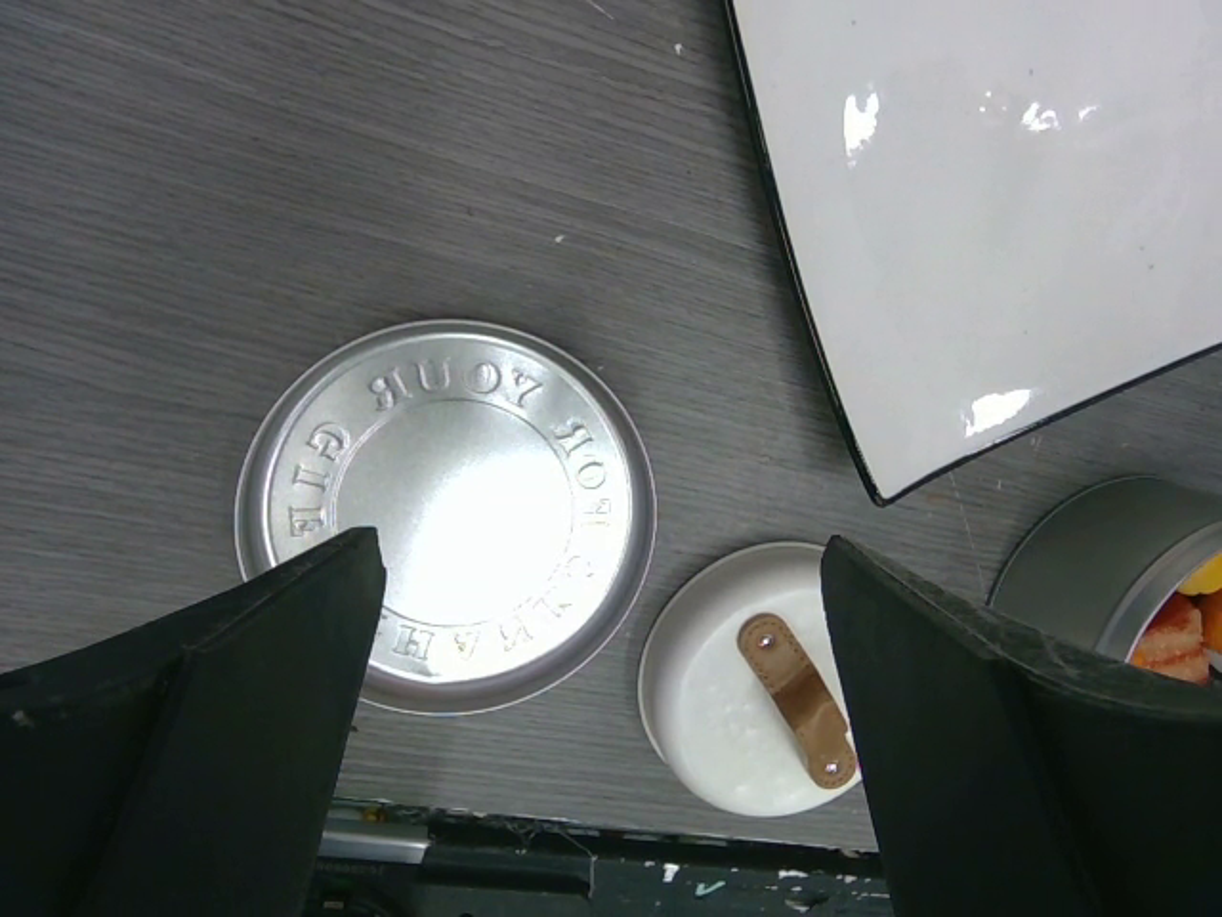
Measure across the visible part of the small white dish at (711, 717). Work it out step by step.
Real span ≈ 10.1 cm
Edges: (719, 561), (762, 816)
Apparent span = √((762 - 719)² + (816 - 561)²) = 259 px
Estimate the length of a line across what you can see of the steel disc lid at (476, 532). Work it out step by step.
Real span ≈ 14.2 cm
Edges: (314, 368), (594, 652)
Apparent span = √((594 - 314)² + (652 - 368)²) = 399 px
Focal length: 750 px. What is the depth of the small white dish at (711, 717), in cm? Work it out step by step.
Distance from the camera = focal length · real span / apparent span = 750 · 10.1 / 259 = 29.2 cm
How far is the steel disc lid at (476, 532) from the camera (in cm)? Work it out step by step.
Distance from the camera = focal length · real span / apparent span = 750 · 14.2 / 399 = 26.7 cm
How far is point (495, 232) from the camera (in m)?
0.244
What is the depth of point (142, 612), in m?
0.247
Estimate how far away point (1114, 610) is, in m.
0.265
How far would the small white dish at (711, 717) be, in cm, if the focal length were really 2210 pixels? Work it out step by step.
Distance from the camera = focal length · real span / apparent span = 2210 · 10.1 / 259 = 86.2 cm
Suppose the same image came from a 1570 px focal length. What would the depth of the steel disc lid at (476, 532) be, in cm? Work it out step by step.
Distance from the camera = focal length · real span / apparent span = 1570 · 14.2 / 399 = 55.9 cm
